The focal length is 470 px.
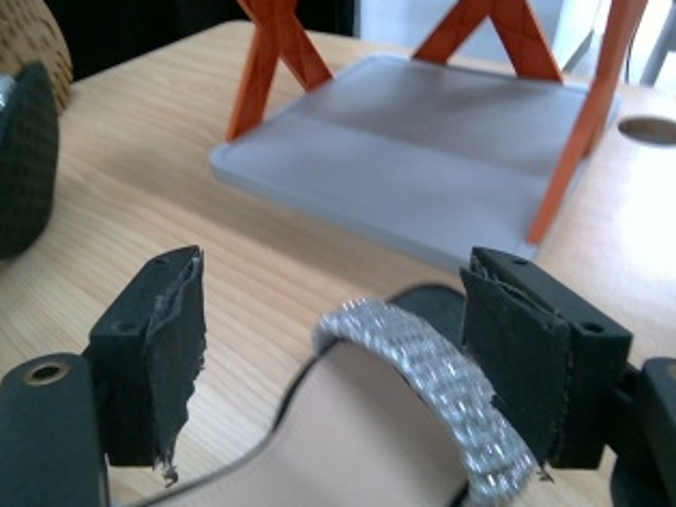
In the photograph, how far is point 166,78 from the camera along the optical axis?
1.682ft

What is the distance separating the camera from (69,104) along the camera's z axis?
1.558 feet

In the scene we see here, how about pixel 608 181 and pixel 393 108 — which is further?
pixel 393 108

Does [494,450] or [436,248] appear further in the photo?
[436,248]

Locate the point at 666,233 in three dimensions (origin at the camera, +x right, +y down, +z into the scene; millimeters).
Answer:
(189, -12, 286)

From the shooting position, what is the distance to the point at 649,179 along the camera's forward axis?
1.073 ft

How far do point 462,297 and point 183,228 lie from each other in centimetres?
18.5

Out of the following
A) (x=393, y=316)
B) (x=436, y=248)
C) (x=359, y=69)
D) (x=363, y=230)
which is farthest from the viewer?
(x=359, y=69)

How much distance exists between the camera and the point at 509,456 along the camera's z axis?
0.146 meters

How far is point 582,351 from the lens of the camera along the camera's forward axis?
0.234 ft

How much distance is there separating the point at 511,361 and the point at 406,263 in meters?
0.187

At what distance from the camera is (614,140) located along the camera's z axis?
366 millimetres

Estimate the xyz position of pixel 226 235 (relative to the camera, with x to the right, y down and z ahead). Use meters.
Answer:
(-0.073, -0.012, 0.299)

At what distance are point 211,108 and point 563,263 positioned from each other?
0.337 m

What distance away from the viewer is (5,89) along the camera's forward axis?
0.262 meters

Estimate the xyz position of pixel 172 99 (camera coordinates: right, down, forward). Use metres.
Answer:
(-0.170, -0.158, 0.465)

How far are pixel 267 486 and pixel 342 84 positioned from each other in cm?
36.9

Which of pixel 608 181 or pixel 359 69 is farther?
pixel 359 69

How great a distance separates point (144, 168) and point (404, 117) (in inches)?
8.57

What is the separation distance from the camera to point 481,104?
40.2cm

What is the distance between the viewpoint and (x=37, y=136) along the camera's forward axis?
289 millimetres

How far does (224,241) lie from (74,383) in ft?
0.785

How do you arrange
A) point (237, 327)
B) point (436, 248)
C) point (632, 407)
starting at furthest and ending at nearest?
1. point (436, 248)
2. point (237, 327)
3. point (632, 407)
